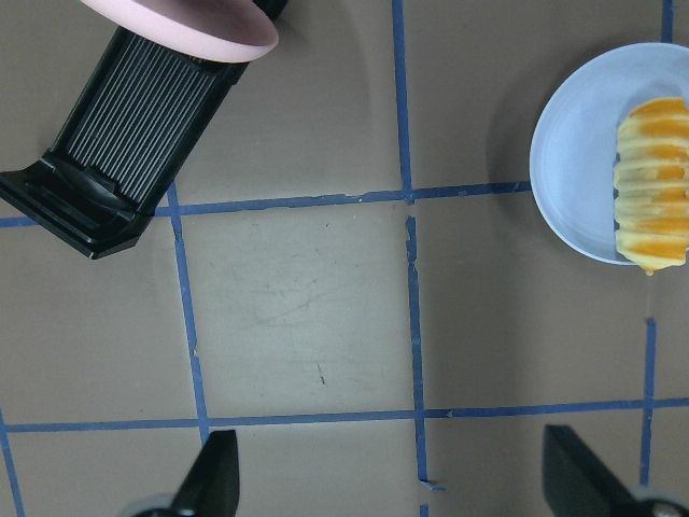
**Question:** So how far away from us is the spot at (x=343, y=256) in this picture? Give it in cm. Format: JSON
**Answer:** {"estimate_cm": 51.4}

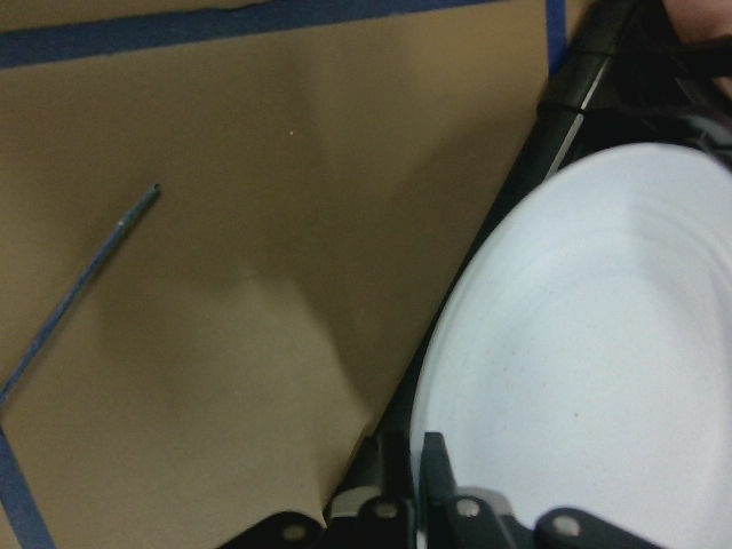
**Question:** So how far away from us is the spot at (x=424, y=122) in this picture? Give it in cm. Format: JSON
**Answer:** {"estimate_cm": 20.3}

